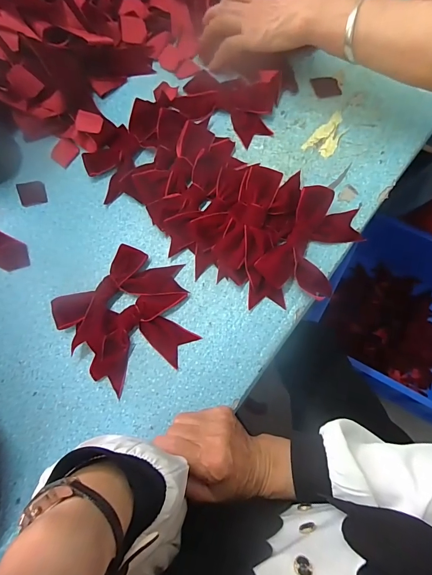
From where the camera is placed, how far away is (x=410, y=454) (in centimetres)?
30.4

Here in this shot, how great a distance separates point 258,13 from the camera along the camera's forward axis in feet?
1.374

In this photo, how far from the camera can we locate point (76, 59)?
427 mm

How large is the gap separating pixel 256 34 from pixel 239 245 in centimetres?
26.4

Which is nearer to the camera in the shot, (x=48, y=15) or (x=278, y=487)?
(x=278, y=487)

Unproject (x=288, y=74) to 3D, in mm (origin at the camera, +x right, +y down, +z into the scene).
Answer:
(97, -285, 453)

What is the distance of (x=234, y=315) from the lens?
38.0cm

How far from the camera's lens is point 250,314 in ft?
1.246

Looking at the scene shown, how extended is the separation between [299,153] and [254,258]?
163 mm

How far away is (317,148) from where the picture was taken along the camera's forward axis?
43.3 centimetres

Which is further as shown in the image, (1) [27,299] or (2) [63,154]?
(2) [63,154]

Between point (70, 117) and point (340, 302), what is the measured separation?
0.854m

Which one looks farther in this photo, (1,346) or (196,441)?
(1,346)

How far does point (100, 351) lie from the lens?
0.360 meters

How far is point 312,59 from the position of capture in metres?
0.470

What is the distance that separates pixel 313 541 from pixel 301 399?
80.6cm

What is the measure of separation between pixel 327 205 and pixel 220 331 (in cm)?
18.4

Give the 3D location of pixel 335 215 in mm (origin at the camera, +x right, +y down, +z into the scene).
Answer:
(141, -85, 400)

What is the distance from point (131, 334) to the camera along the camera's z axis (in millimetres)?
377

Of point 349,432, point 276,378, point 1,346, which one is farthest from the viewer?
point 276,378

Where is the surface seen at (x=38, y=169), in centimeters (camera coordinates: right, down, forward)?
(-23.0, -15.4, 44.2)

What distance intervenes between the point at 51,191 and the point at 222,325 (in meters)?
0.278

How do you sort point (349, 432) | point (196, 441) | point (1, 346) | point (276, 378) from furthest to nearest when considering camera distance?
1. point (276, 378)
2. point (1, 346)
3. point (349, 432)
4. point (196, 441)
